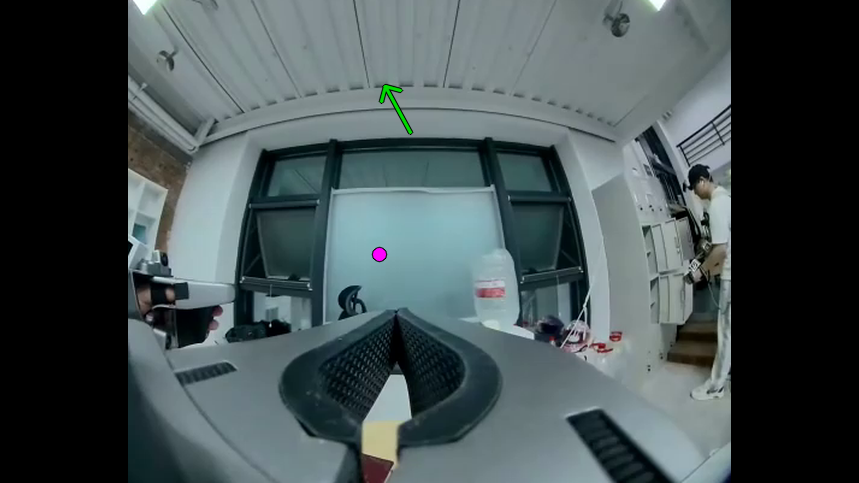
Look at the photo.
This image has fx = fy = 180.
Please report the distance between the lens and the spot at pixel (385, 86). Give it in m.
1.32
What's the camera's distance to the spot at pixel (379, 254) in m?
1.53
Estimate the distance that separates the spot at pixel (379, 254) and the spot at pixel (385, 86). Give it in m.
1.56
